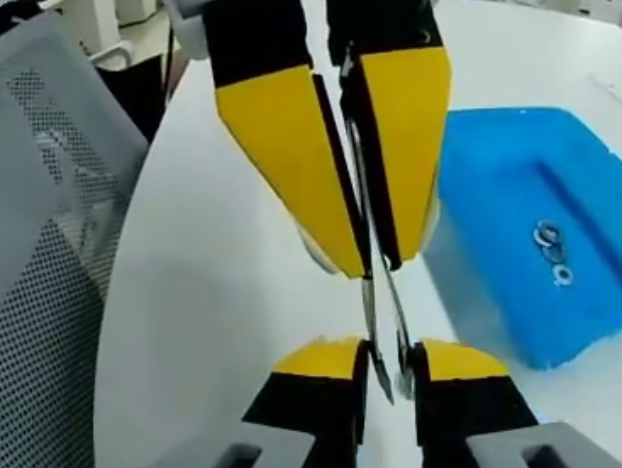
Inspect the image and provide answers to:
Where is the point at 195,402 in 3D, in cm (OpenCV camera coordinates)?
(-6.0, 8.3, 15.7)

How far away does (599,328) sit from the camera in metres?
0.107

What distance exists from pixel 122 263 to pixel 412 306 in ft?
0.594

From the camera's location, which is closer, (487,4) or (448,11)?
(448,11)

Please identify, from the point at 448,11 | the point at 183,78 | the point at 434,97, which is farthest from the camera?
the point at 448,11

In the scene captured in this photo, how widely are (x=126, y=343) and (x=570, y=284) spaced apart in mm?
259

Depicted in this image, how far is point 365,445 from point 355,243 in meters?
0.114

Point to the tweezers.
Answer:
(370, 314)

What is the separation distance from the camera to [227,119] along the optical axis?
0.225ft

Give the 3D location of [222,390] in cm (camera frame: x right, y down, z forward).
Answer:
(-4.6, 7.7, 16.2)

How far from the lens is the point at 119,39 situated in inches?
111.74

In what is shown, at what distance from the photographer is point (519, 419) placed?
6.0cm

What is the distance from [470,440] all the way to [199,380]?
0.142 meters

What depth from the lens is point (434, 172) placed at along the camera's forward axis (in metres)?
0.073

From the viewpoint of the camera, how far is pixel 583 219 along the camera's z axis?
202 mm

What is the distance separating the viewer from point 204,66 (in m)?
0.411

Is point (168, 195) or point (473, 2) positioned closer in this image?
point (168, 195)

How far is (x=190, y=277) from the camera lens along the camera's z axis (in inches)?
8.13
